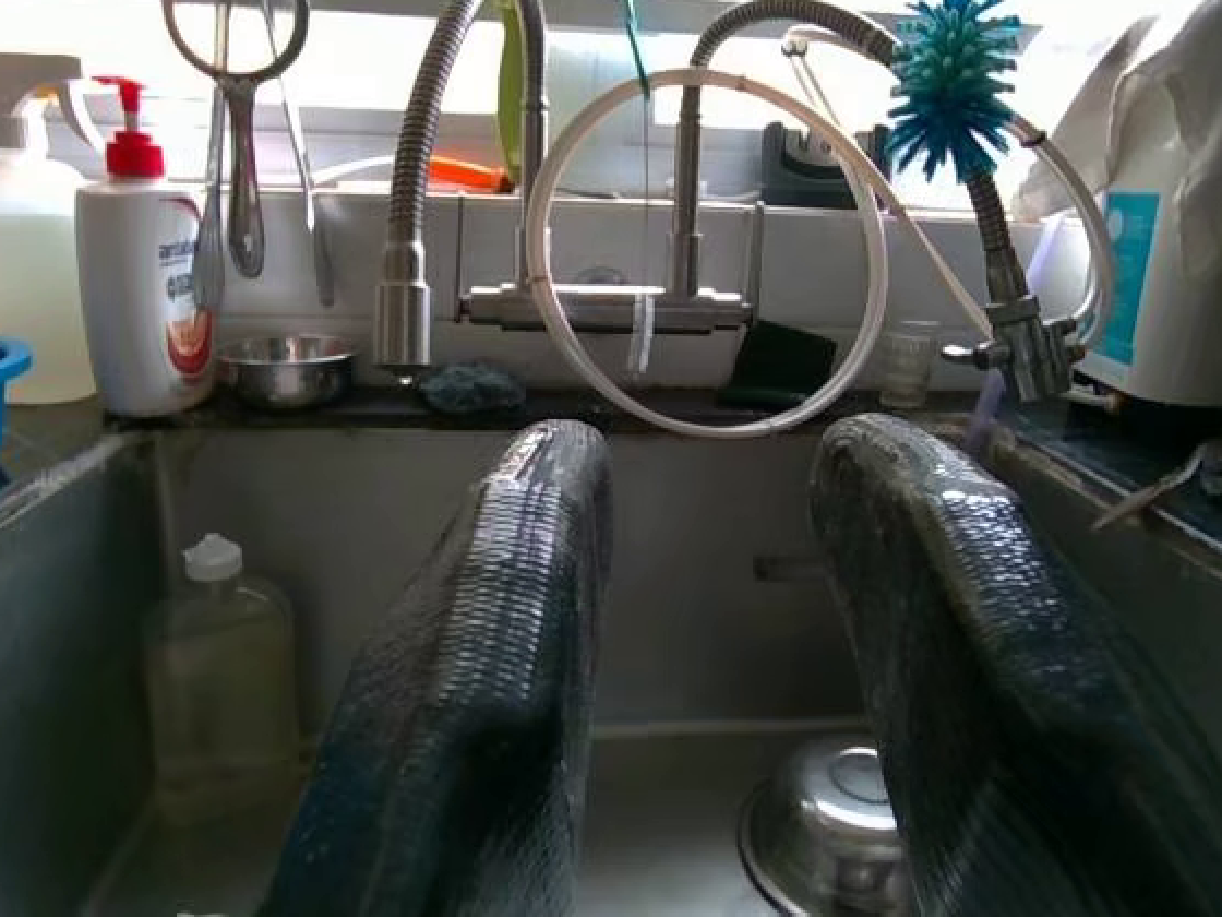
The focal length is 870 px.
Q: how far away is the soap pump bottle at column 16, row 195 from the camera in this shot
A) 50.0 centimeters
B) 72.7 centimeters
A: A
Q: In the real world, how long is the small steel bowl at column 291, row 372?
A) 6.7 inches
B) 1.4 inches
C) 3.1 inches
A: C
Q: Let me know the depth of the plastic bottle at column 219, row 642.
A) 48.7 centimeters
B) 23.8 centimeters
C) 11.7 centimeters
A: A
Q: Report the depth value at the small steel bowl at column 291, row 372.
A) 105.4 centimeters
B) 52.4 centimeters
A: B
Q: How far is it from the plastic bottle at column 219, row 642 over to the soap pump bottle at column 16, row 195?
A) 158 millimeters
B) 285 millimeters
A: B
